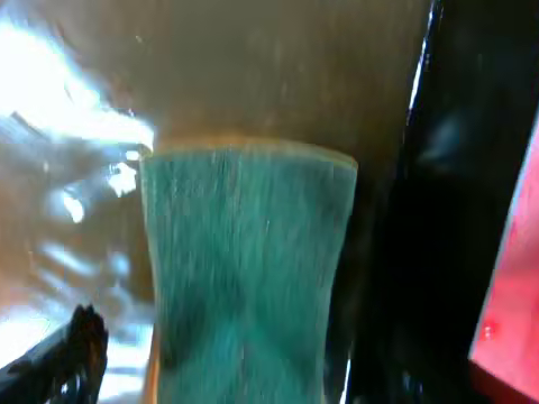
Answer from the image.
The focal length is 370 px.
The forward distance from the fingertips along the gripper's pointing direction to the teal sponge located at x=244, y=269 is 10 millimeters.
